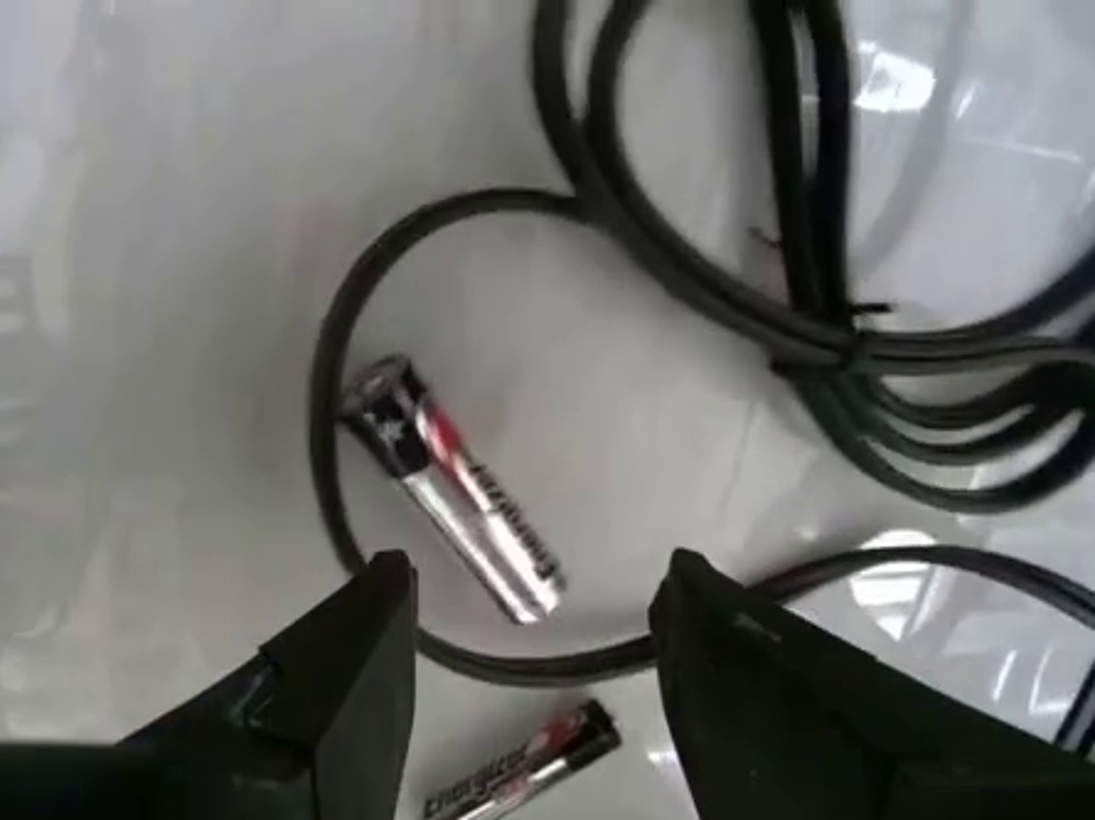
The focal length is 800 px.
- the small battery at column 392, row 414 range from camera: 12 centimeters
